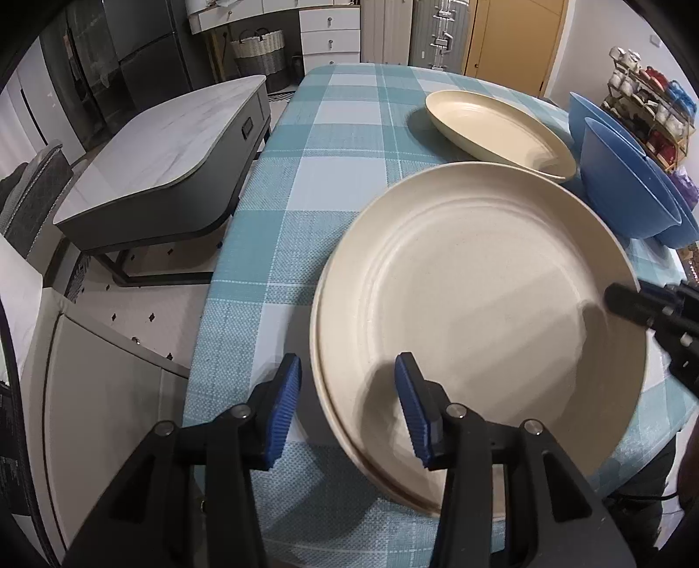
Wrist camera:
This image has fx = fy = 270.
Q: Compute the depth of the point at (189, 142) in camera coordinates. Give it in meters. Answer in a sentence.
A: The camera sees the point at (189, 142) at a depth of 0.422m.
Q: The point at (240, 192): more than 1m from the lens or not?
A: No
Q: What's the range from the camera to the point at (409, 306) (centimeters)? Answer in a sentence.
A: The point at (409, 306) appears at a camera distance of 13.7cm.
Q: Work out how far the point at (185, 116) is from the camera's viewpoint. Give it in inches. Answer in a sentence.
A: The range from the camera to the point at (185, 116) is 19.9in.
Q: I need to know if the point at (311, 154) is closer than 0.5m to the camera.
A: Yes
